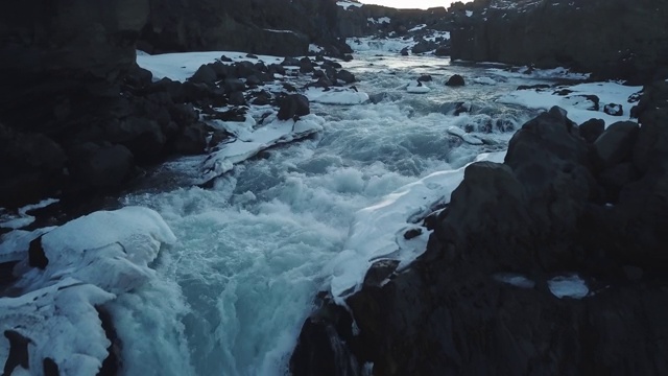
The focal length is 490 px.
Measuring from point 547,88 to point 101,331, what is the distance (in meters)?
19.7

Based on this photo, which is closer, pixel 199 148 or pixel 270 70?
pixel 199 148

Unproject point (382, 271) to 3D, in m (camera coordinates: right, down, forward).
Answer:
(0.60, 1.02, 6.02)

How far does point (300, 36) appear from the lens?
116 ft

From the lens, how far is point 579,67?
86.1 ft

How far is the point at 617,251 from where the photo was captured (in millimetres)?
5785

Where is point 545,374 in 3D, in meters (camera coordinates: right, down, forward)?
(2.21, 1.95, 5.11)

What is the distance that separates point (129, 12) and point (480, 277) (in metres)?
10.7

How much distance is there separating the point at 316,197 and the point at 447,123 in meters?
6.96

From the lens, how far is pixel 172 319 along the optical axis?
633 cm

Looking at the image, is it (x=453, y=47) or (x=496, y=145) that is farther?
(x=453, y=47)

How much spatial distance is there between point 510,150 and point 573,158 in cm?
82

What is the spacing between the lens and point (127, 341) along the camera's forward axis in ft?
19.5

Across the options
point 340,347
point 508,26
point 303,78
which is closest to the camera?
point 340,347

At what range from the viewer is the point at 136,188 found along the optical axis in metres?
10.8

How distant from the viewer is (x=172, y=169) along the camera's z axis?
12.0m

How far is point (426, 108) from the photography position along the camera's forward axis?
17359mm

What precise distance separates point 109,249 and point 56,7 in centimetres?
650

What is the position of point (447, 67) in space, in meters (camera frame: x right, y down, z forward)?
(7.33, -7.80, 31.64)

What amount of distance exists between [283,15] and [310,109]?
24003 mm

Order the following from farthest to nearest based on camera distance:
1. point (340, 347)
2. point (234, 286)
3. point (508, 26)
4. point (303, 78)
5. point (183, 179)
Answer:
point (508, 26) > point (303, 78) > point (183, 179) > point (234, 286) > point (340, 347)

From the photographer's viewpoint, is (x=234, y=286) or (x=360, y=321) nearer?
(x=360, y=321)

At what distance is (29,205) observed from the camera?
10.1 meters
